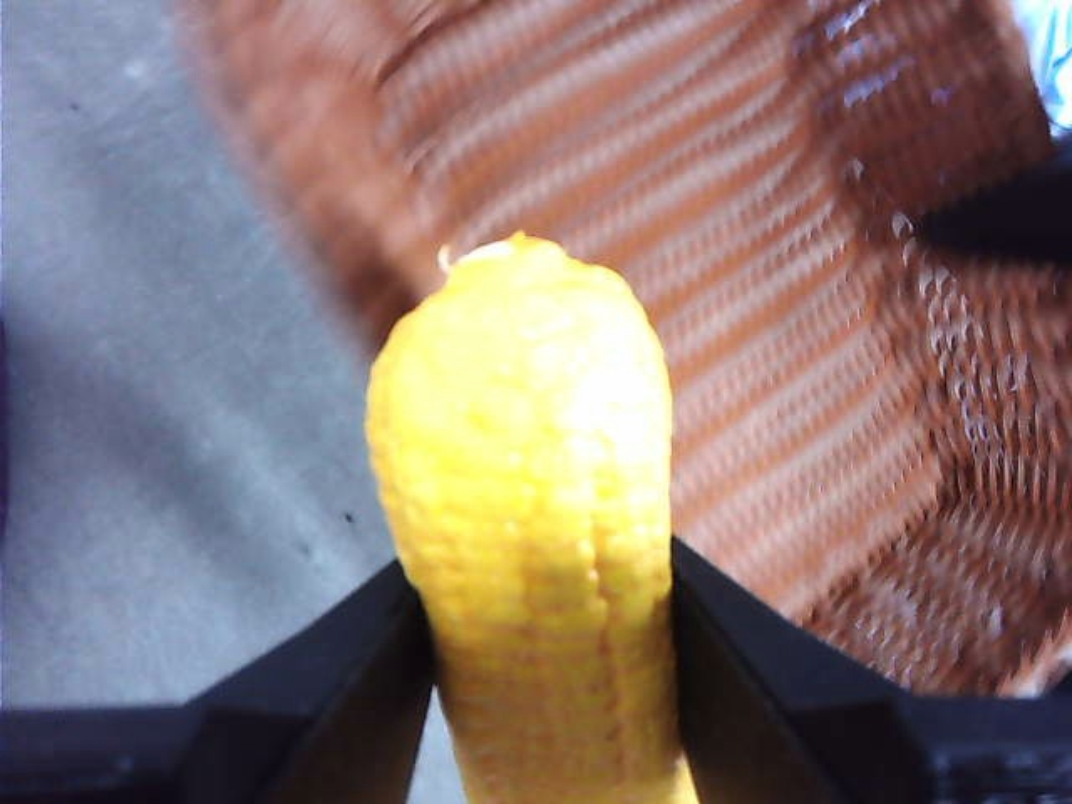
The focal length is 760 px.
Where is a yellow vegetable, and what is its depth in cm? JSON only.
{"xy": [520, 422], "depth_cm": 9.3}
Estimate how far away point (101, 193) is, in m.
0.361
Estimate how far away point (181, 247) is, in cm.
37.0
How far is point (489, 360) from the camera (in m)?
0.094
